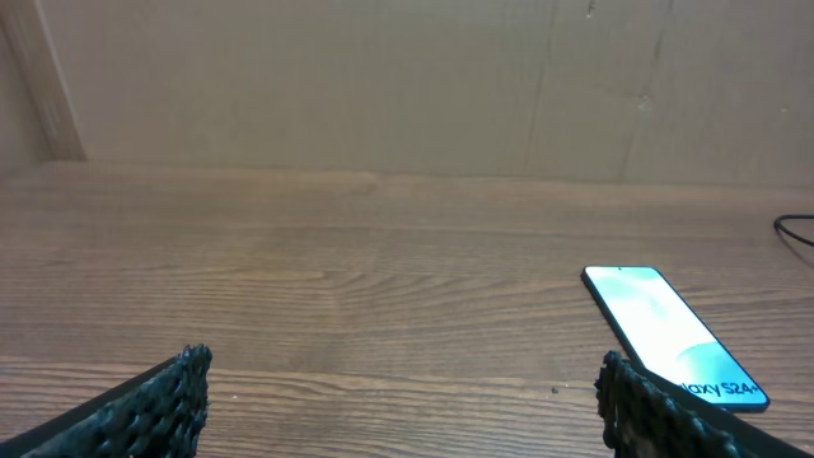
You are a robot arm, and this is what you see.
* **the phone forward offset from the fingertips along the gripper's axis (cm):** 18.0
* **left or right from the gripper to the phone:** right
